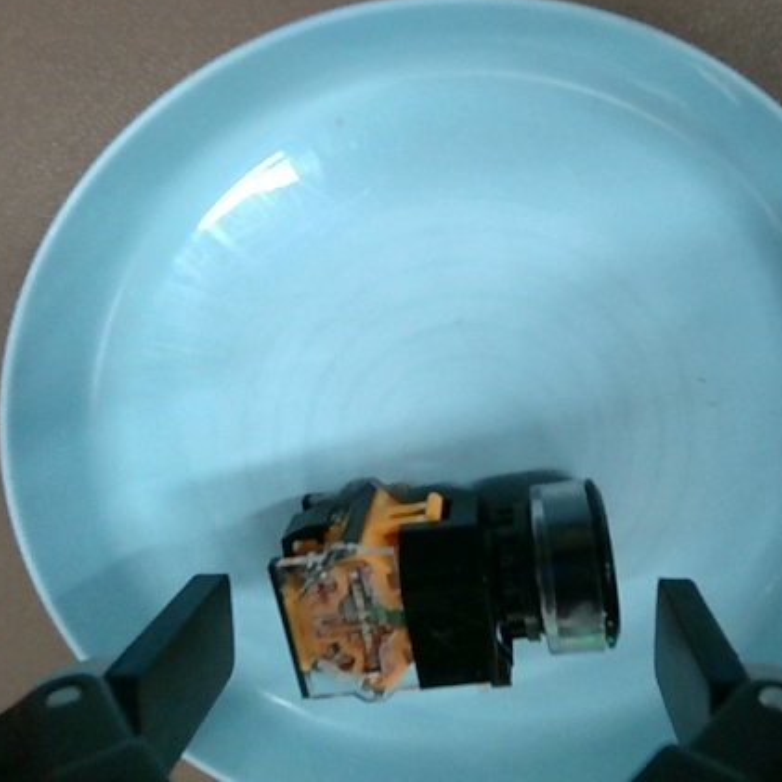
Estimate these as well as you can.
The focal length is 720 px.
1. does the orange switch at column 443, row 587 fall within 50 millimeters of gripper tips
Yes.
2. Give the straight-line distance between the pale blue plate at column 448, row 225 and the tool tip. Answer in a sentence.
From the end effector fingertips to the pale blue plate at column 448, row 225 it is 0.088 meters.
